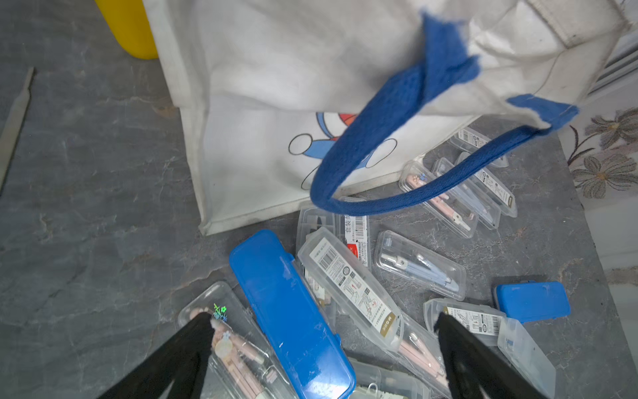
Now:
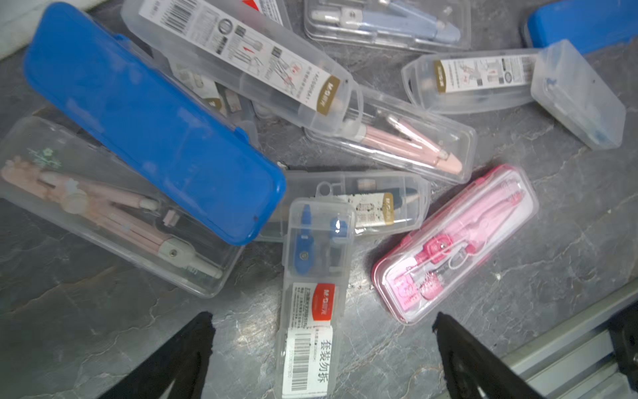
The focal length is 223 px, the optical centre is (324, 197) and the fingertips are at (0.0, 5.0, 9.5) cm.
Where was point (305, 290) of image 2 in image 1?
out of view
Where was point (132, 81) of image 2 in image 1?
[291, 289]
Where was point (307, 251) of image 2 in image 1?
out of view
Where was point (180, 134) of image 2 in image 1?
[306, 331]
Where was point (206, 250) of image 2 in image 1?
out of view
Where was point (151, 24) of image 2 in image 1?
[312, 260]
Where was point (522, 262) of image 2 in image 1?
out of view
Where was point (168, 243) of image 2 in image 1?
[261, 395]
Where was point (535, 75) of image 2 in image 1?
[500, 332]
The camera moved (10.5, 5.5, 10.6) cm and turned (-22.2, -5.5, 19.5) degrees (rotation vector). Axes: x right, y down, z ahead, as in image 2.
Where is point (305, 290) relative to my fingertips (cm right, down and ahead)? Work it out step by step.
In image 1: out of view, so can't triangulate
Estimated depth ~ 13.6 cm
Right of the camera ~ -1.1 cm
Down from the camera ~ 5.4 cm
From the fingertips = (right, down, depth) - fingertips = (-1.1, 5.4, 13.6) - (0.0, 5.0, 9.5) = (-1.1, 0.4, 4.1) cm
If I closed now, would that point be between the fingertips? no
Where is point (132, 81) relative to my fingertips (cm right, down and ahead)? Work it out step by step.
In image 1: (291, 289)
Lens distortion: small
Corrected for the turn = (291, 289) rotated by (22.2, 5.5, -19.5) degrees = (330, 201)
Parallax in x = 330 - 132 = 198 px
Pixels from centre = 330 - 324 = 6 px
Depth = (focal length * move right - pixels from centre * move ahead) / parallax = (223 * 10.5 - 6 * 10.6) / 198 = (2341.5 - 63.6) / 198 = 2277.9 / 198 = 11.5 cm
Right of the camera ~ -9.9 cm
Down from the camera ~ -5.6 cm
From the fingertips = (right, down, depth) - fingertips = (-9.9, -5.6, 11.5) - (0.0, 5.0, 9.5) = (-9.9, -10.6, 2.0) cm
If I closed now, would that point be between the fingertips? no
